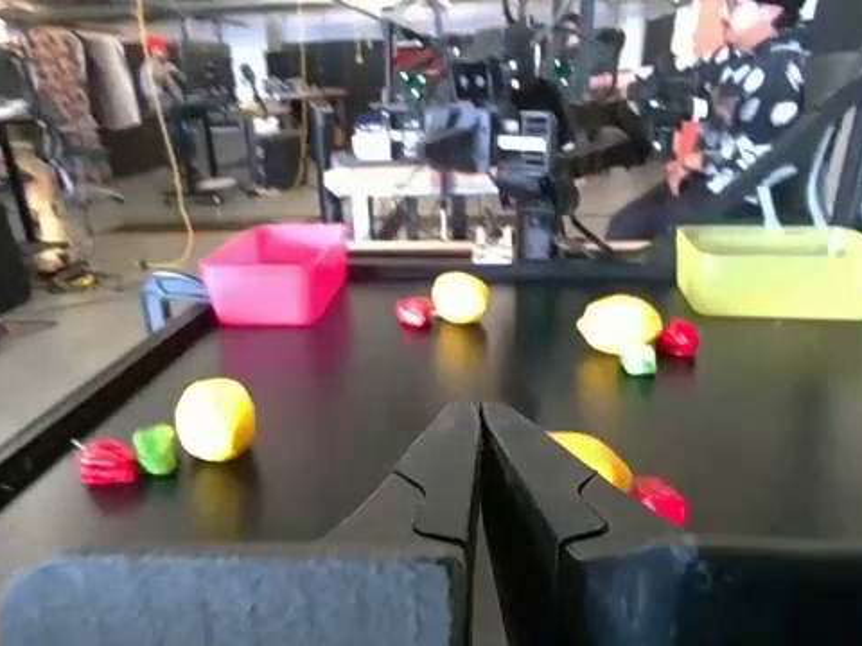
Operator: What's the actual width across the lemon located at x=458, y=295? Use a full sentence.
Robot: The physical width of the lemon located at x=458, y=295 comes out to 2.3 inches.
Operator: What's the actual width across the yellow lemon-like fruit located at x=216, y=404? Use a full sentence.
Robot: The physical width of the yellow lemon-like fruit located at x=216, y=404 comes out to 2.0 inches.
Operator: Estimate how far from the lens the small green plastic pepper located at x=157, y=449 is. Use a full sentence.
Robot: From the look of it, the small green plastic pepper located at x=157, y=449 is 15.1 inches from the camera.
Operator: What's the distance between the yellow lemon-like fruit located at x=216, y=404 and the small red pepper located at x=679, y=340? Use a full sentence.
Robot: The straight-line distance between the yellow lemon-like fruit located at x=216, y=404 and the small red pepper located at x=679, y=340 is 15.2 inches.
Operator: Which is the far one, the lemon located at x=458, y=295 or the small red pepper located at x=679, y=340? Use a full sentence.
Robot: Measured from the camera, the farther of the lemon located at x=458, y=295 and the small red pepper located at x=679, y=340 is the lemon.
